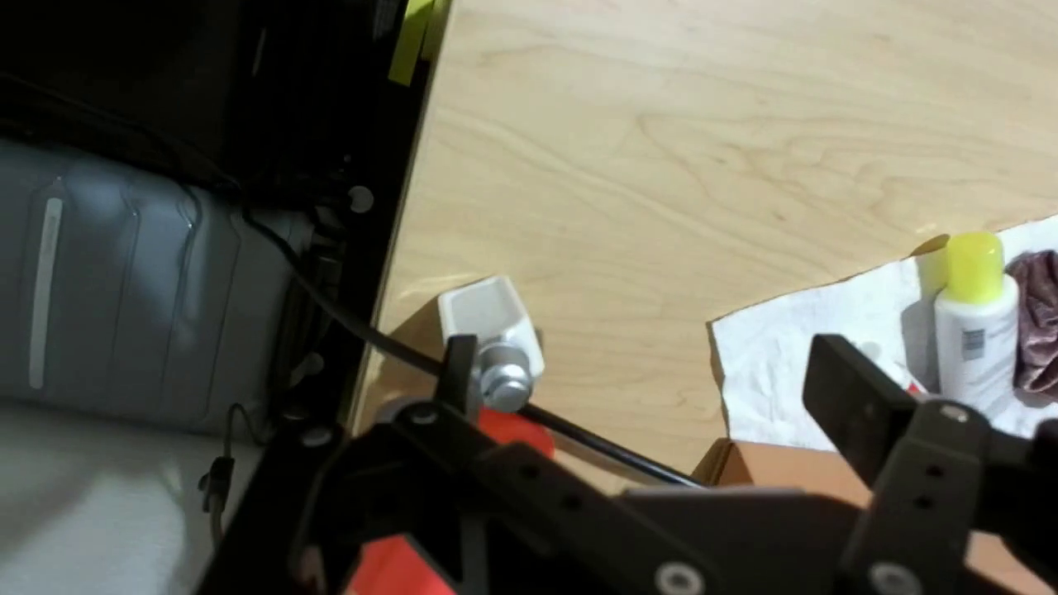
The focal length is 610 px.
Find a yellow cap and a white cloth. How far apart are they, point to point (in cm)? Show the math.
Yellow cap: at (975, 249), depth ≈ 27.9 cm
White cloth: at (872, 308), depth ≈ 30.0 cm
Offset across the image ≈ 4.5 cm
Depth offset = 30.0 − 27.9 = 2.1 cm
Straight-line distance = √(offset across the image² + depth offset²) = √(4.5² + 2.1²) = 5.0 cm
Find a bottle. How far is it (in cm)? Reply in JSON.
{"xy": [975, 307], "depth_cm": 28.5}
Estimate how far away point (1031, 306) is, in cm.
30.4
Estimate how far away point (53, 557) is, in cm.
70.6
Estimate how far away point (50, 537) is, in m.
0.723
